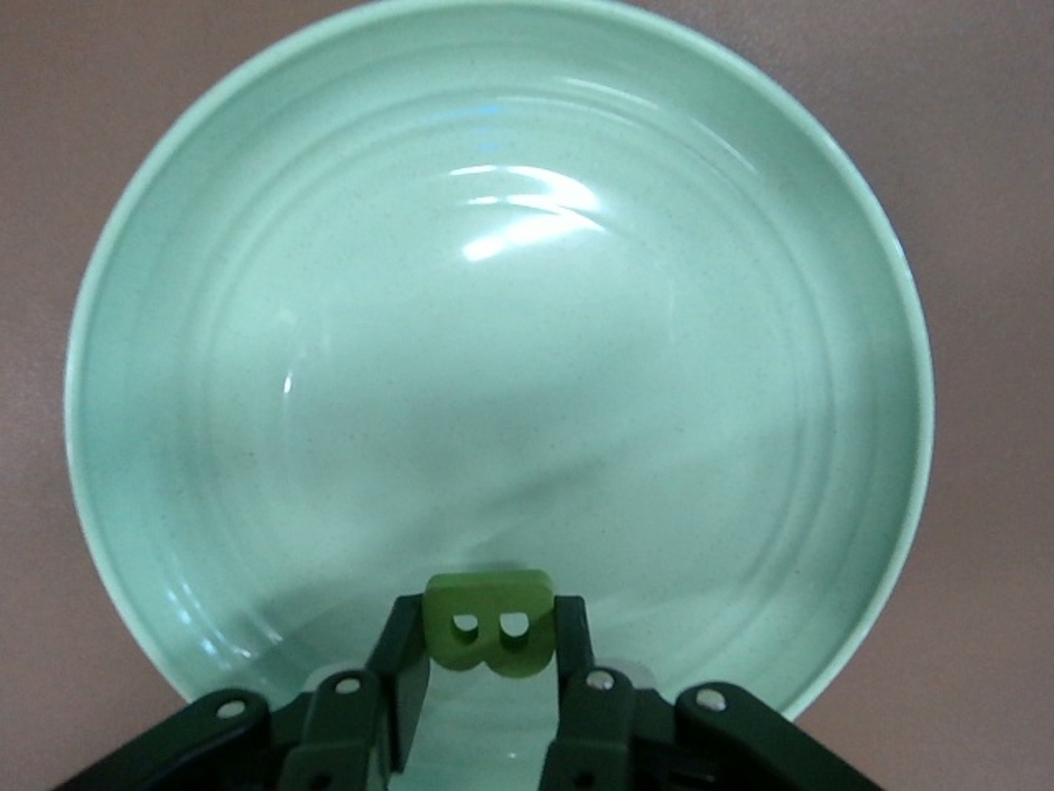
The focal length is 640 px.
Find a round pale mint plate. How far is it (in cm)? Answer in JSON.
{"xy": [198, 330], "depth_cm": 15.6}
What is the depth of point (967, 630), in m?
0.18
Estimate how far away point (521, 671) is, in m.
0.15
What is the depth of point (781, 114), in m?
0.13
